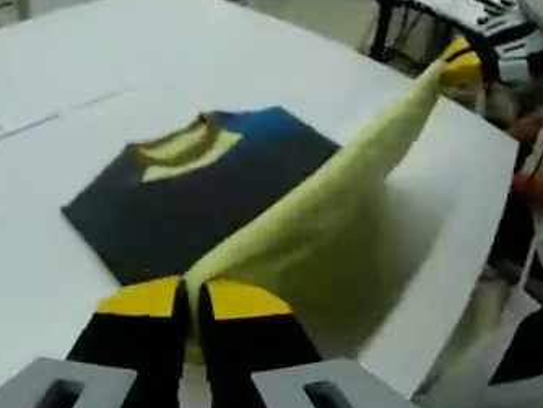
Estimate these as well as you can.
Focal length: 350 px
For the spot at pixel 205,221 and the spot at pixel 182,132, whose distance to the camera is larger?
The spot at pixel 182,132, I'd say.
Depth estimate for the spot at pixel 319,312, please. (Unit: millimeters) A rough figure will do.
306 millimetres.
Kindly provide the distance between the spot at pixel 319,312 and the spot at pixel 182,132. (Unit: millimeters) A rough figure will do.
Just about 291 millimetres.
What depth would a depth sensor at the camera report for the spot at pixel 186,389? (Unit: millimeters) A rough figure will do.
Approximately 240 millimetres.
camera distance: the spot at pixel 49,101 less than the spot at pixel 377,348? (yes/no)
no
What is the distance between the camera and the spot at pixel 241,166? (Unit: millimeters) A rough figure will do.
It's about 412 millimetres away.
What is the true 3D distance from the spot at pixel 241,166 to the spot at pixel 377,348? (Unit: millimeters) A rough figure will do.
Straight line: 258 millimetres.
